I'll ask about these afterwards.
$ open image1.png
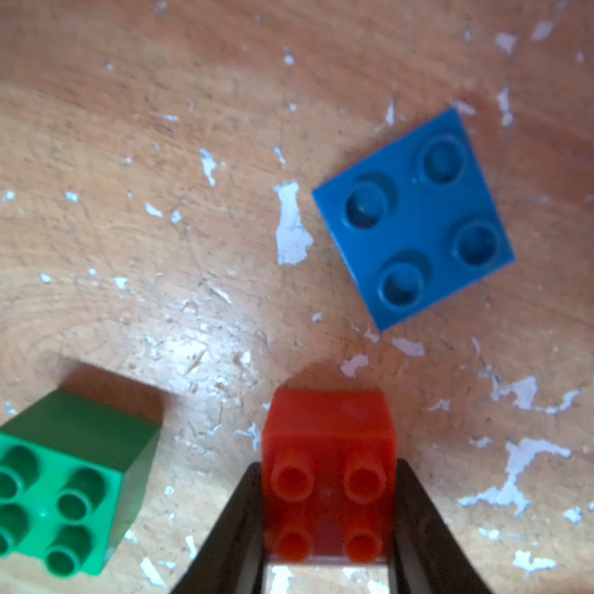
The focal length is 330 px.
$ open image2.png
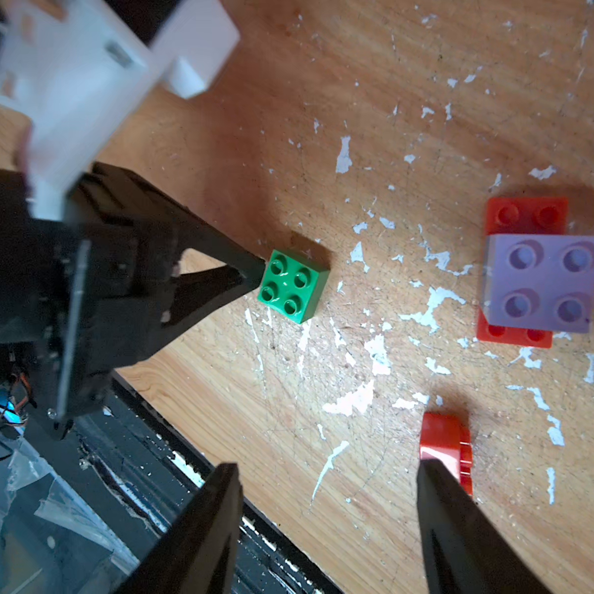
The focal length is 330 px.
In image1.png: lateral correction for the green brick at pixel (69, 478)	63 millimeters to the left
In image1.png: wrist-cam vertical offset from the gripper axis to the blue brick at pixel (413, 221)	69 millimeters up
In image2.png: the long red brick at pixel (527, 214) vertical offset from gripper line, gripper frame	50 millimeters up
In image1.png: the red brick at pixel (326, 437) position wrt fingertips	1 millimeter to the left; 27 millimeters up; 9 millimeters back
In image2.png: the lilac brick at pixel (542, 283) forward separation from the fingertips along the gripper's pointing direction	43 millimeters
